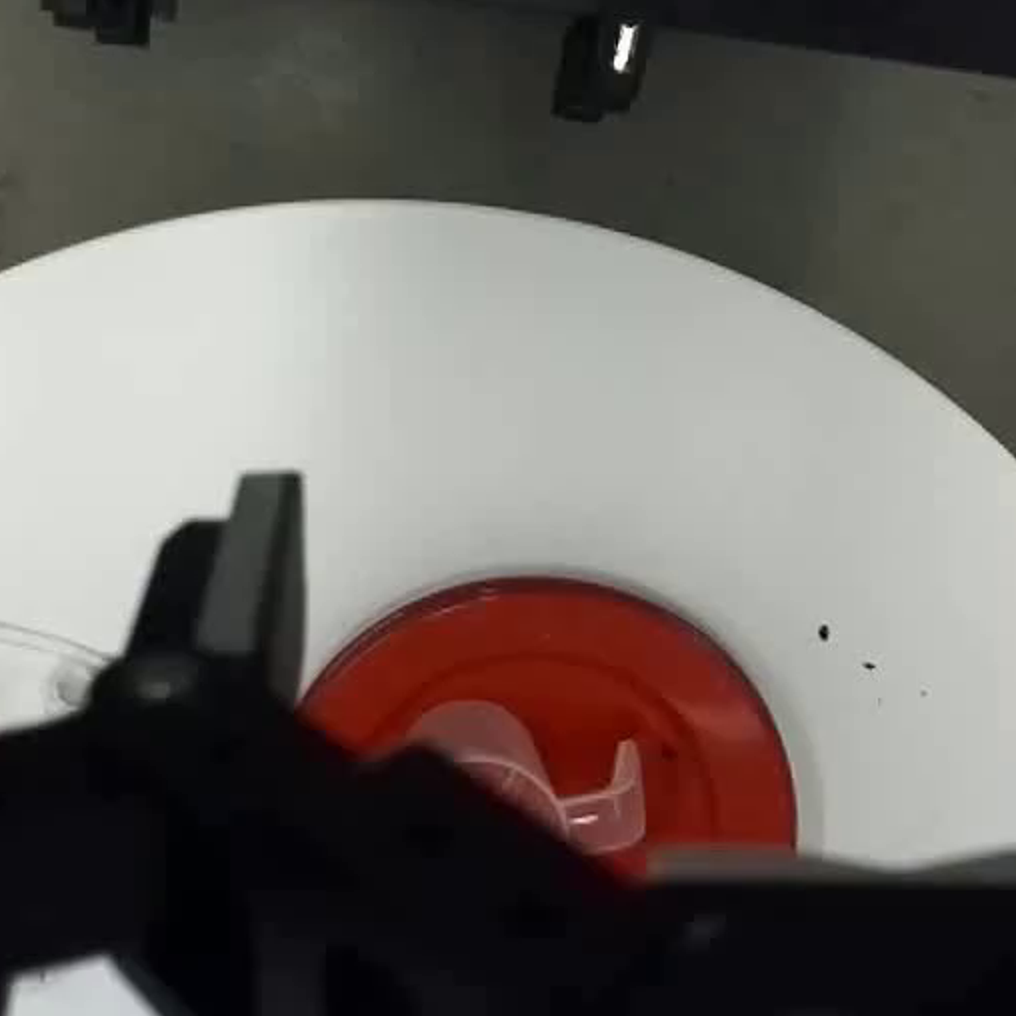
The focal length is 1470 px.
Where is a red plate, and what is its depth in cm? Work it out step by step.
Position in the image: (559, 649)
Endpoints: (380, 622), (795, 808)
Apparent size = √((795 - 380)² + (808 - 622)²) = 455 px
Real size ≈ 22.0 cm
Distance = focal length · real size / apparent size = 1470 · 22.0 / 455 = 71.1 cm
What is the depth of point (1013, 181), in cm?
150.4
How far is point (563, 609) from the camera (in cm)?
69.8
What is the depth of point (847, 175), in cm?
149.4
